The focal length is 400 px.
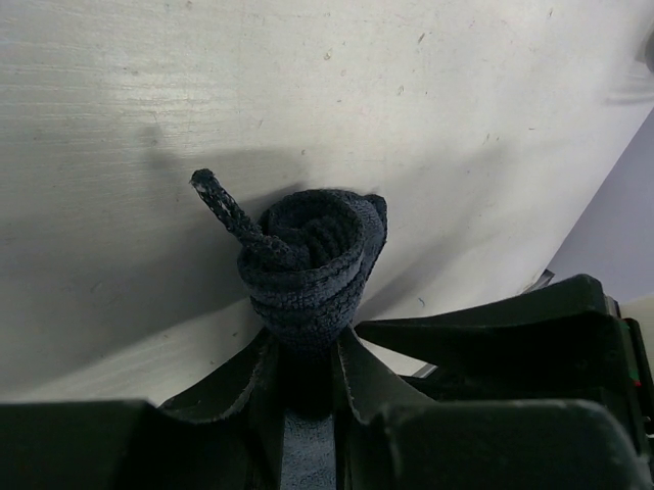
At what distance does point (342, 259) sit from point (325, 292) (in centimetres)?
1.1

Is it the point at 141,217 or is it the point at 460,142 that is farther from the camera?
the point at 460,142

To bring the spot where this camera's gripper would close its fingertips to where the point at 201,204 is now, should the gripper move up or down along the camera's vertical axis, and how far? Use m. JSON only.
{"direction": "up", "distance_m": 0.037}

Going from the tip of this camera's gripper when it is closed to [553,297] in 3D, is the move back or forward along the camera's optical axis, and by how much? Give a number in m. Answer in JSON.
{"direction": "forward", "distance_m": 0.038}

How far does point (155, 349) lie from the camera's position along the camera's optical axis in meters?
0.138

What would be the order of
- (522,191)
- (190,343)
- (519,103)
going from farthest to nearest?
(522,191) → (519,103) → (190,343)

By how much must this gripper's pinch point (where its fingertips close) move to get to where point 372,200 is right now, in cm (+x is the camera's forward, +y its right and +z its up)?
(1.7, 2.4, 4.4)

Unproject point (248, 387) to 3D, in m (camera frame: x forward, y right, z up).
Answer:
(0.079, -0.017, -0.028)

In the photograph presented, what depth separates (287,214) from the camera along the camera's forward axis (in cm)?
13.3

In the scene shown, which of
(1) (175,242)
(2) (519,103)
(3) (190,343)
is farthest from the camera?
(2) (519,103)

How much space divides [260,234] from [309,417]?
0.064 metres

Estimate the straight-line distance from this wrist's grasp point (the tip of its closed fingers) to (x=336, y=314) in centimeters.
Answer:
3.3

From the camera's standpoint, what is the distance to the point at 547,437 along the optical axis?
0.104 feet

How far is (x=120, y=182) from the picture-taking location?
0.317 feet

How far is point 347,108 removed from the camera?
0.135 m

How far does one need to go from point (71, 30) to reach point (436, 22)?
117mm

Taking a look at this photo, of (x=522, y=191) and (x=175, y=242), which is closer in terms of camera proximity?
(x=175, y=242)

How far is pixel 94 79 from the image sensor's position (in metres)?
0.081

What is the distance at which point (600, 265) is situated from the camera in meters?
0.657

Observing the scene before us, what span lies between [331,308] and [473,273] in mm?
278

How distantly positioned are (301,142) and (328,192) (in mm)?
18

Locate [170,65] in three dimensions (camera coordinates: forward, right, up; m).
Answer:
(0.089, -0.037, 0.041)

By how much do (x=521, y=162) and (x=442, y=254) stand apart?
0.292 ft

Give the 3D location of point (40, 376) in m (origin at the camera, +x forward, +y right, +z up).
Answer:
(0.112, -0.083, -0.036)

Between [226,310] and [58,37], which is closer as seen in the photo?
[58,37]

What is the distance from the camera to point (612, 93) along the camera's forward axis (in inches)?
13.58

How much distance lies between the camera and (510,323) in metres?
0.190
